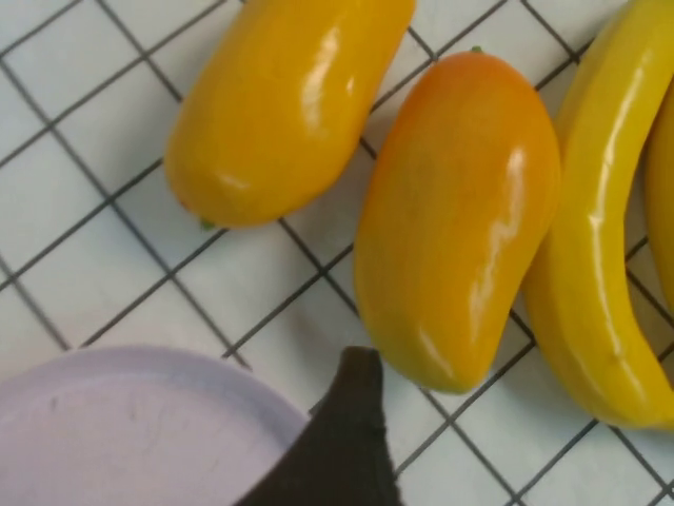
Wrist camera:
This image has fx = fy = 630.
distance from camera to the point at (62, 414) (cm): 25.8
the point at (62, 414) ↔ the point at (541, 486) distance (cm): 19.6
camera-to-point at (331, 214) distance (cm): 27.9
